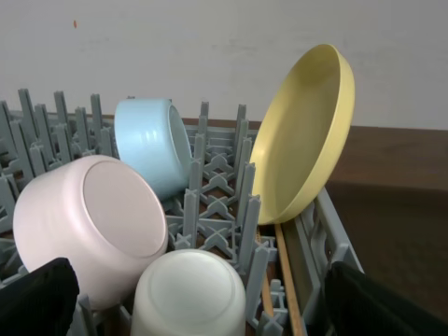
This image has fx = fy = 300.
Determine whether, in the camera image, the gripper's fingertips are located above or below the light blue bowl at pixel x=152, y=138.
below
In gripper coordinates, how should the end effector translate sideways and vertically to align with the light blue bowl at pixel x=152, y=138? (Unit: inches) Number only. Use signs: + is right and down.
-1.8, 1.1
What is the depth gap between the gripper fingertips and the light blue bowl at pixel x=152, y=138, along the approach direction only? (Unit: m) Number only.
0.198
